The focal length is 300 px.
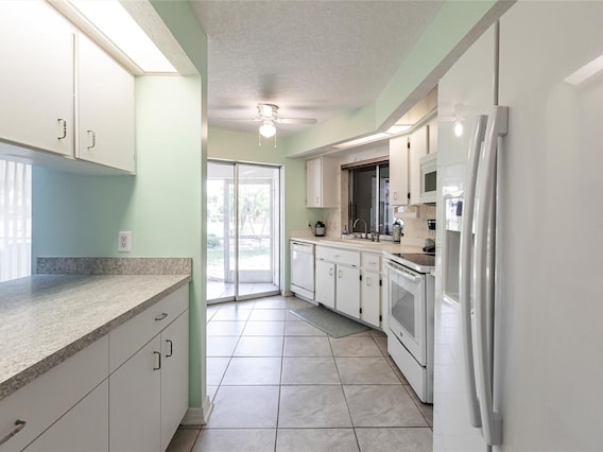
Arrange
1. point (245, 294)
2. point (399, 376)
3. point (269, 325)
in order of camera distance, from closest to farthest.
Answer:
point (399, 376), point (269, 325), point (245, 294)

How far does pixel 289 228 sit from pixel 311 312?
1405 mm

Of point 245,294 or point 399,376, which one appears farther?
point 245,294

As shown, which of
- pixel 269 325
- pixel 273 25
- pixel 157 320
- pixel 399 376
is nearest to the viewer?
pixel 157 320

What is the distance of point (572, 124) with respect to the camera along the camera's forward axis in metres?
0.56

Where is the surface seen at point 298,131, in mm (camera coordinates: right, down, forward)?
(-39, -1378, 4344)

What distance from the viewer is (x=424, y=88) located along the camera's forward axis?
7.07 feet

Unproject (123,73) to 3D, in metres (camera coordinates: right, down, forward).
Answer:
(-0.98, -0.84, 1.64)

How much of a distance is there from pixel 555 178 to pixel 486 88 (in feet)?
1.25

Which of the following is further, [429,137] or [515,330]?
[429,137]

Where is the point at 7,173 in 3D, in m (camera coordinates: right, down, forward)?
(-1.77, -0.32, 1.78)

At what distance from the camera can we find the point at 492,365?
77cm

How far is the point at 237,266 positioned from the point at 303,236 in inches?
45.5

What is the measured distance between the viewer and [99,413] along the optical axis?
96 cm

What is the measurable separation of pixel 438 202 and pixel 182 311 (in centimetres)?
144

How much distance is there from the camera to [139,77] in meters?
1.78

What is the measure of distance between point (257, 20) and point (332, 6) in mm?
468

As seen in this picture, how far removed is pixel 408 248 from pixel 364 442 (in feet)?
6.49

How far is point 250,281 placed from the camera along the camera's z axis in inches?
200

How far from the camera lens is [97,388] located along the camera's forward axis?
3.12 ft

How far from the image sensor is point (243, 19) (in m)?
1.83

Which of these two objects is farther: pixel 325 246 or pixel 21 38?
pixel 325 246

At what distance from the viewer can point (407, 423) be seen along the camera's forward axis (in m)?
1.88
